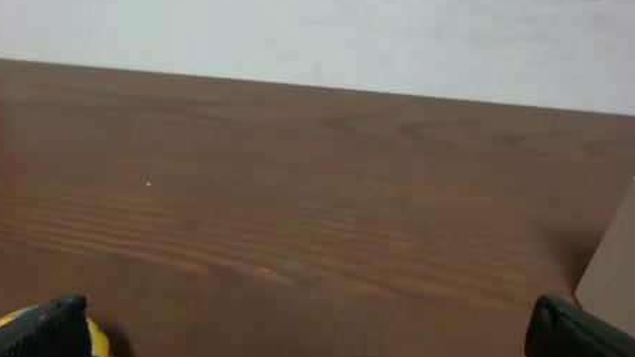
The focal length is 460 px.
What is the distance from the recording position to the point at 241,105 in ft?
1.796

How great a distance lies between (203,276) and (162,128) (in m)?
0.227

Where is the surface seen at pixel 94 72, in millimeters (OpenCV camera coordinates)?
(-302, -143, 605)

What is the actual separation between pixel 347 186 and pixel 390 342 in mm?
165

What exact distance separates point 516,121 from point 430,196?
21.1 centimetres

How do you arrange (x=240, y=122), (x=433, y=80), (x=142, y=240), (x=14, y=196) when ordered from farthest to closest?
(x=433, y=80)
(x=240, y=122)
(x=14, y=196)
(x=142, y=240)

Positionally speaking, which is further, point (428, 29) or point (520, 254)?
point (428, 29)

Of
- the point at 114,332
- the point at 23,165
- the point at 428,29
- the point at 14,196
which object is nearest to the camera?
the point at 114,332

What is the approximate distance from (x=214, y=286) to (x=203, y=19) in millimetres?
379

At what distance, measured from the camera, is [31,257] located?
327mm

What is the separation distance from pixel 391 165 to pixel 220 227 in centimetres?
18.4

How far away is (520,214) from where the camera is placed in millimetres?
407

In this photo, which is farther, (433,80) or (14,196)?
(433,80)

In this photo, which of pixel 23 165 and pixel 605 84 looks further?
pixel 605 84

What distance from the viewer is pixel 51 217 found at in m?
0.363

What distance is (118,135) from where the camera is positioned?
1.558ft

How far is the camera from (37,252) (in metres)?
0.330

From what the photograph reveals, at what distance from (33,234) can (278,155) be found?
223 mm

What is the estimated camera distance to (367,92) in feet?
1.964

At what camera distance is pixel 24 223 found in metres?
0.354

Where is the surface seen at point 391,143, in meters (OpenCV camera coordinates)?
(0.079, -0.038, 0.493)

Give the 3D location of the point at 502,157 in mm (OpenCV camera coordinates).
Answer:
(191, -22, 482)

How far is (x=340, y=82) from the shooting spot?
59.7cm
